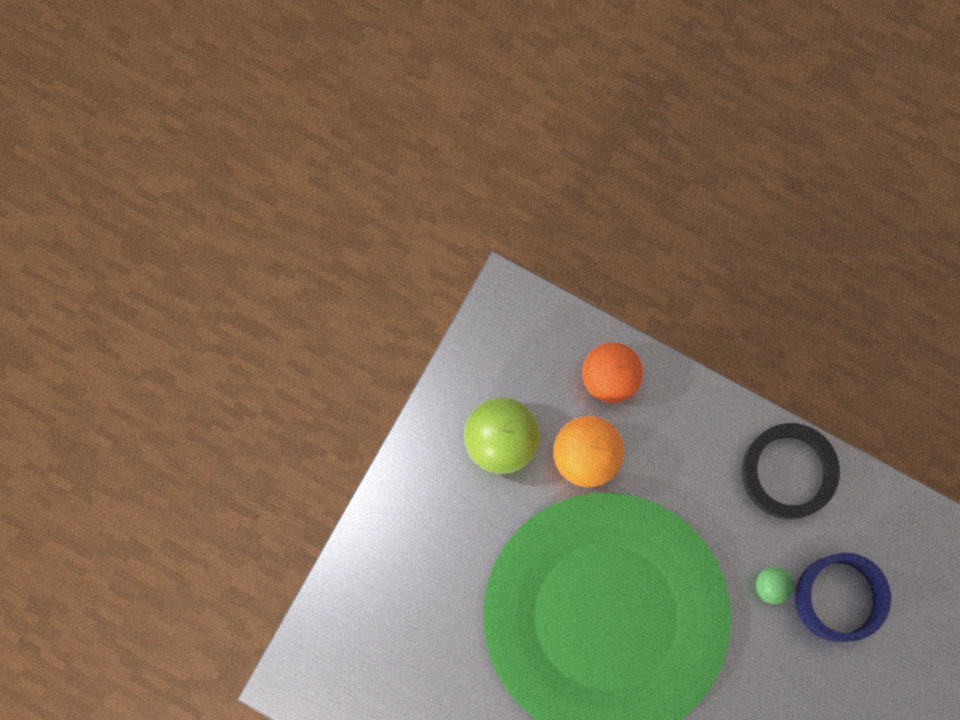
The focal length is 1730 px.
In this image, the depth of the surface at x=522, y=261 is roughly 2.69 metres.
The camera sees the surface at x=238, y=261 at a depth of 2.69 metres.
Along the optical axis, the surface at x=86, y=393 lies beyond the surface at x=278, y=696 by 0.81 metres.
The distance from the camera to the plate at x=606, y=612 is 1.86 metres.
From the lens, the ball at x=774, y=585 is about 1.83 metres away.
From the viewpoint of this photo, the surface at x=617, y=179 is 2.71 metres away.
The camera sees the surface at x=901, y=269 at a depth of 2.69 metres.
